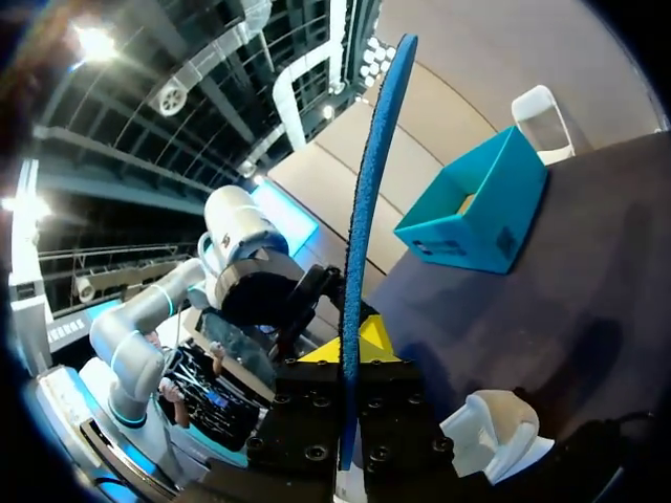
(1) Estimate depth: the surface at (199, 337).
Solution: 2154 mm
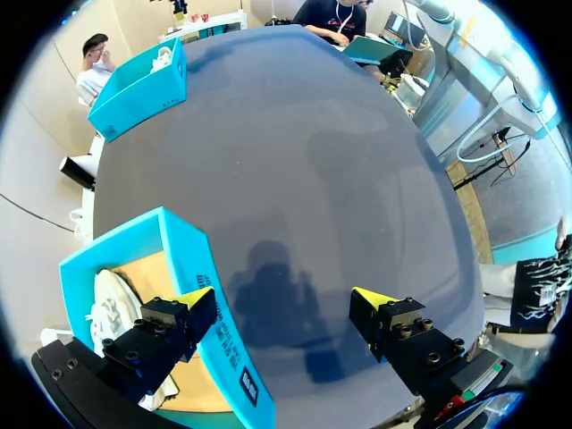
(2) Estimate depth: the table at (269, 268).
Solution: 307 mm
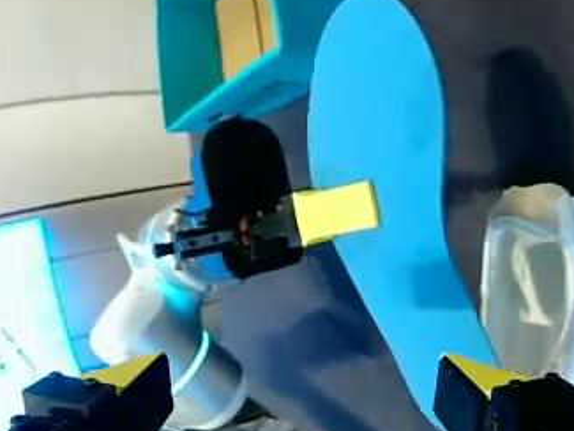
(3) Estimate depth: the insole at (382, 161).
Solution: 165 mm
